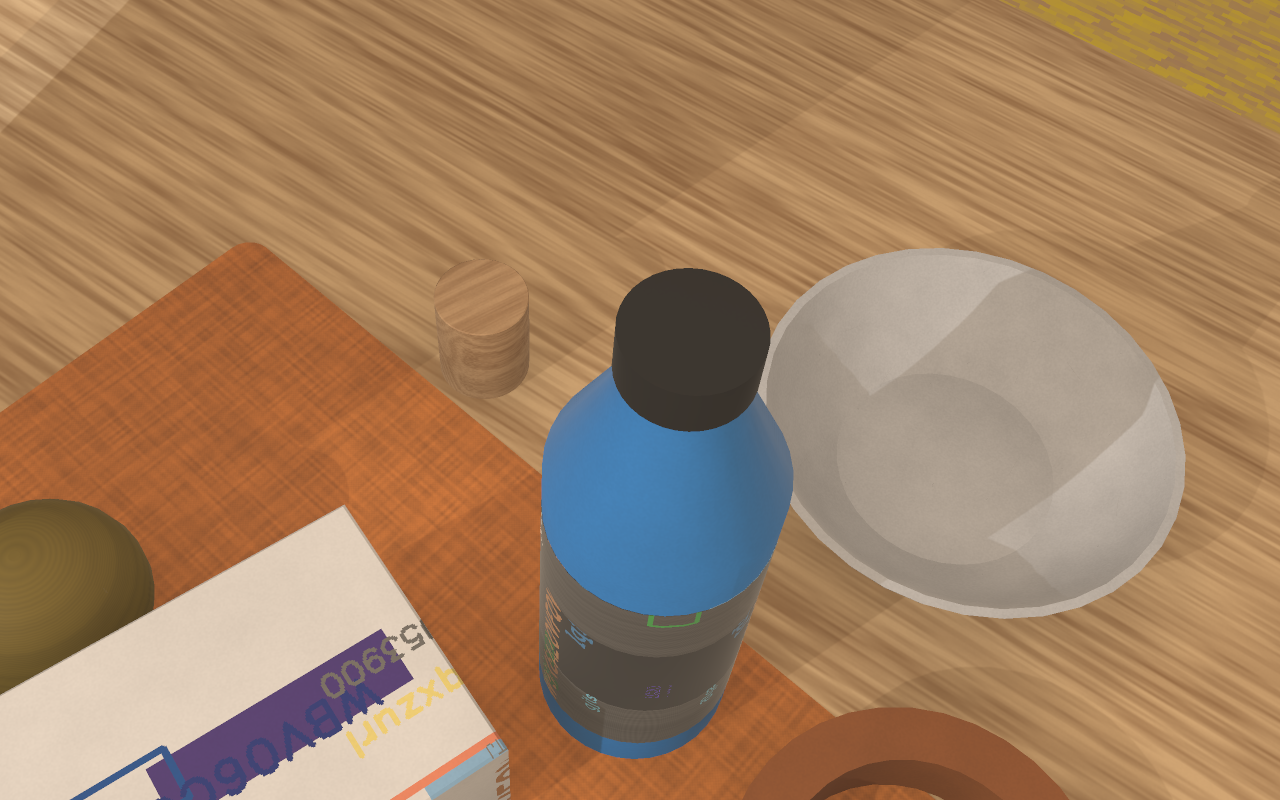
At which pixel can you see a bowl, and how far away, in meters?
(974, 433), 0.454 meters

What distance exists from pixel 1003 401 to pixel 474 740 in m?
0.23

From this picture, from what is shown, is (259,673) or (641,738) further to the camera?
(641,738)

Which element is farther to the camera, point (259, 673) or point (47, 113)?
point (47, 113)

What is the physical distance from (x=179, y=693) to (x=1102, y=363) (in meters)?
0.31

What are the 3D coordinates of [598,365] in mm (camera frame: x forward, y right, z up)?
(463, -14, 12)

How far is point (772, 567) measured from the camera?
426mm

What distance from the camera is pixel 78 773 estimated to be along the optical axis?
319mm

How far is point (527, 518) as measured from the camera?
0.43 meters

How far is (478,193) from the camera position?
0.50 metres

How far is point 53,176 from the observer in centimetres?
49.0

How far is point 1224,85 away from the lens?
1.91 m

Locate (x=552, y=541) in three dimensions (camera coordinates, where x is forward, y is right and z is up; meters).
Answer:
(0.304, -0.020, -0.032)

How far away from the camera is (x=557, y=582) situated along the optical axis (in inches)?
12.43

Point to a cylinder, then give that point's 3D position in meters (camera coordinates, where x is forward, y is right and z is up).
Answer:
[482, 328], at (0.421, -0.050, 0.023)

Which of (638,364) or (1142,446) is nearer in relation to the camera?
(638,364)

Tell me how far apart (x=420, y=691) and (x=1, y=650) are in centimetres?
11.2

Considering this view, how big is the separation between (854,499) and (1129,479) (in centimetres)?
8.8

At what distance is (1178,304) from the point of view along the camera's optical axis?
49.5cm
